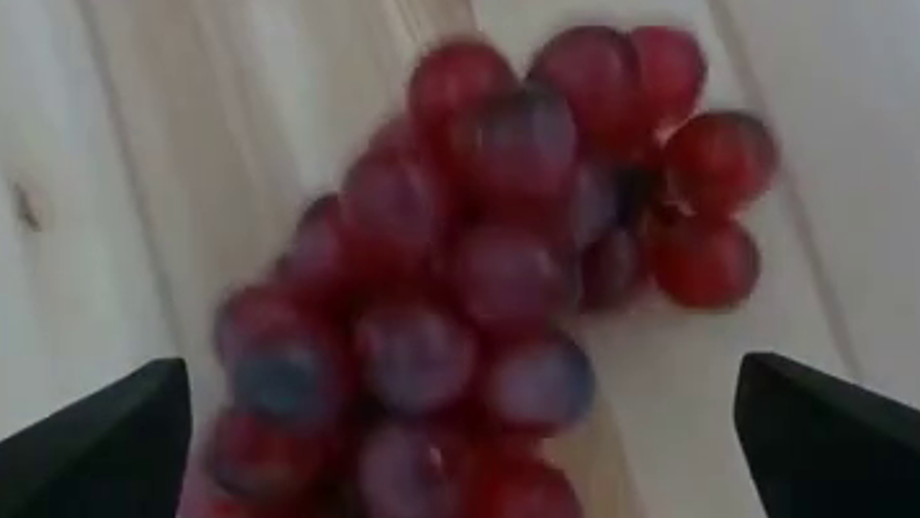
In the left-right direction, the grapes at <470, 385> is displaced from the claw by 0.002 meters to the right.
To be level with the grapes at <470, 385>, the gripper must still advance 0.012 meters.
